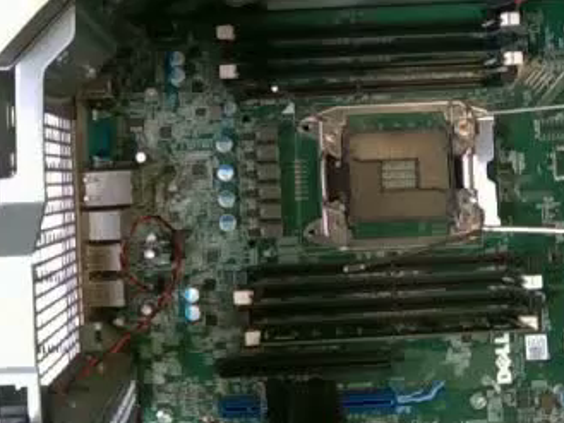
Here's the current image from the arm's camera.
Can you measure point 354,374 to the large green motherboard at 378,187?
Options: 54 mm | 99 mm | 182 mm | 336 mm
99 mm
What's the camera's distance to the large green motherboard at 378,187?
Options: 362 mm | 142 mm | 227 mm
362 mm
Work out how far point 311,41 is from the camera's viewpoint.
Options: 776 mm | 354 mm
354 mm
What depth would a depth sensor at the camera report for point 280,302?
Options: 359 mm | 178 mm
359 mm
